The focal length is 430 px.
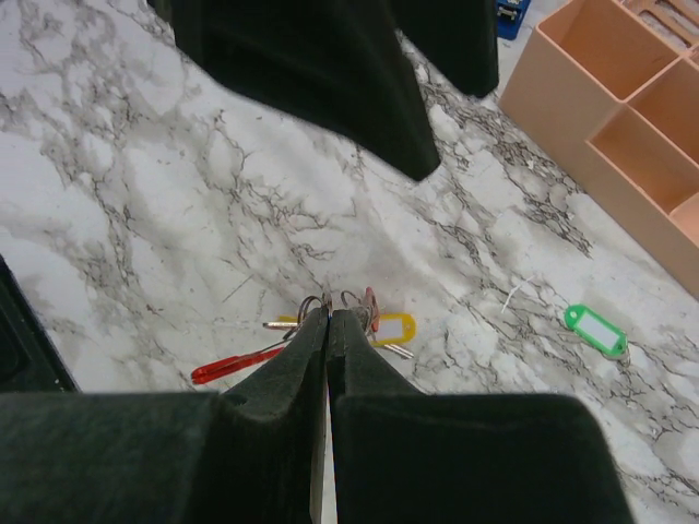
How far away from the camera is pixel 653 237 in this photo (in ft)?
1.083

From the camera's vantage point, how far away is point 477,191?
0.362 meters

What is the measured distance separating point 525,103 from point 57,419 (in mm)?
390

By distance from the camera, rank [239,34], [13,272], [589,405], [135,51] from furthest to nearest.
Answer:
[135,51] → [13,272] → [589,405] → [239,34]

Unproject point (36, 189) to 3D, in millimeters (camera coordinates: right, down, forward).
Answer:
(-272, -65, 368)

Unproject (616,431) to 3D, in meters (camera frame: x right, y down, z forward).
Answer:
(0.192, 0.122, 0.308)

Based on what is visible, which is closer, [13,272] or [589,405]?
[589,405]

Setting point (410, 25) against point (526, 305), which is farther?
point (526, 305)

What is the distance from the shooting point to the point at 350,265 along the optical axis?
13.58 inches

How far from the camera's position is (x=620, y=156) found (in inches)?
13.51

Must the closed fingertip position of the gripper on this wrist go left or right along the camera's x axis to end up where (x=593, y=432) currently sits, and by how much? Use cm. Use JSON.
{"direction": "right", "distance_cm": 2.5}

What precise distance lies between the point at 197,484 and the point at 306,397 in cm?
4.5

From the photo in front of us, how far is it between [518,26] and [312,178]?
0.241 meters

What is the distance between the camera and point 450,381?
12.56 inches

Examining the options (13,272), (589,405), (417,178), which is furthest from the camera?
(13,272)

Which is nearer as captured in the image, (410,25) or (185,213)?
(410,25)

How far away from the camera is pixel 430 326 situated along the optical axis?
33.1 cm

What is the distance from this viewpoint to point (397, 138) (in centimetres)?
13.4

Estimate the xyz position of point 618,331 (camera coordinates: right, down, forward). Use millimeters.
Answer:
(203, 51, 324)

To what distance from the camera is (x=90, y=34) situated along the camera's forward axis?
0.414 meters

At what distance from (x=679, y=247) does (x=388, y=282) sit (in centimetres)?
21.8

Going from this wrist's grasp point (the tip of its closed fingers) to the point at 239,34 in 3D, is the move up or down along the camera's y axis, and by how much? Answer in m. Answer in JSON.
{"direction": "up", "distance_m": 0.080}

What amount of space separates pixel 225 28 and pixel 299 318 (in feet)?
0.794

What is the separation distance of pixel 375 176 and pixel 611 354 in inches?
9.07

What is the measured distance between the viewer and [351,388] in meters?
0.079

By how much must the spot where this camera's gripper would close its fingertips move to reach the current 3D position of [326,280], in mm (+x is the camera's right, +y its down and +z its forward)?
(-13, -6, 193)

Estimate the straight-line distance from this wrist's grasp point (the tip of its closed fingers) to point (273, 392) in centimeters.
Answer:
7.2
